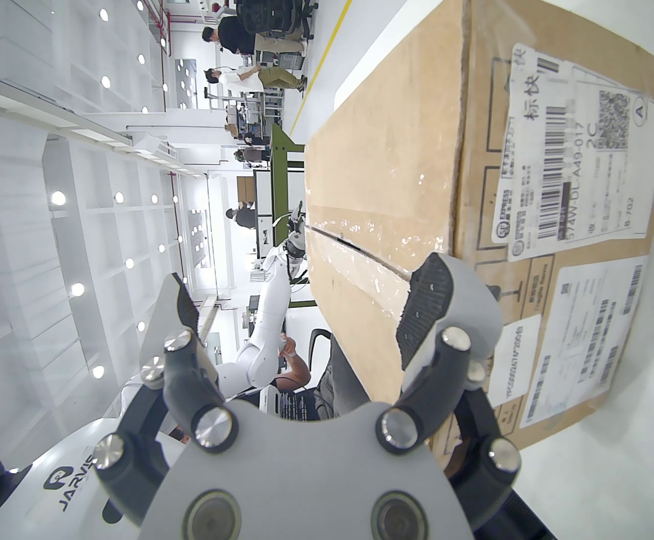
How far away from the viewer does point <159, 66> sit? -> 576.1 centimetres
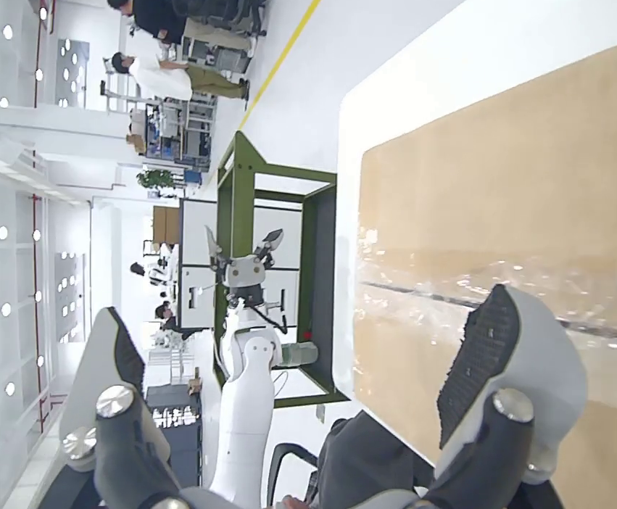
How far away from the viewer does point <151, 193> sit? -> 613.7 centimetres
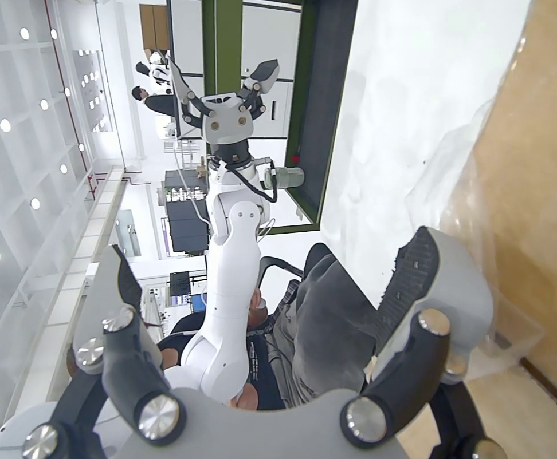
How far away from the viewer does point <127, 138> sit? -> 615.5 centimetres
